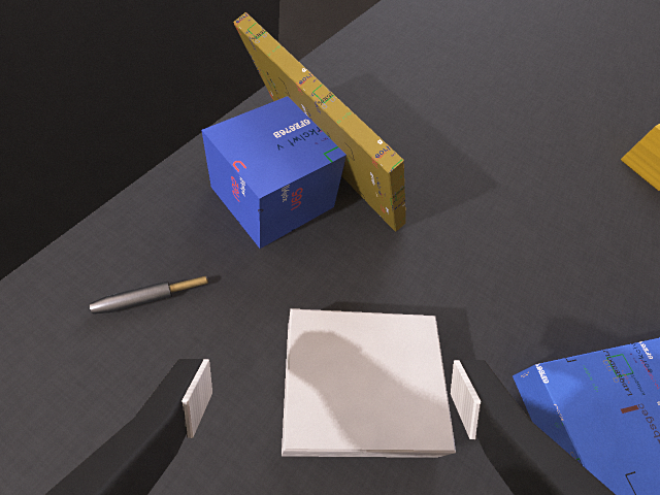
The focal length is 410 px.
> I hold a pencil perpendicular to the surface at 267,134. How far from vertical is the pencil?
0°
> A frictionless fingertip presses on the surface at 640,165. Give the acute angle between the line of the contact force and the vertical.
90°
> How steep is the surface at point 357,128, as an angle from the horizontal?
24°
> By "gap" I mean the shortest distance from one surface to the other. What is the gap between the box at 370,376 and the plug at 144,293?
1.8 inches
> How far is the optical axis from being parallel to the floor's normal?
33°
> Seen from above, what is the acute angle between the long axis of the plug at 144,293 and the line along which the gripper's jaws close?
21°
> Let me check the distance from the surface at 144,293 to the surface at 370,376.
4.3 inches
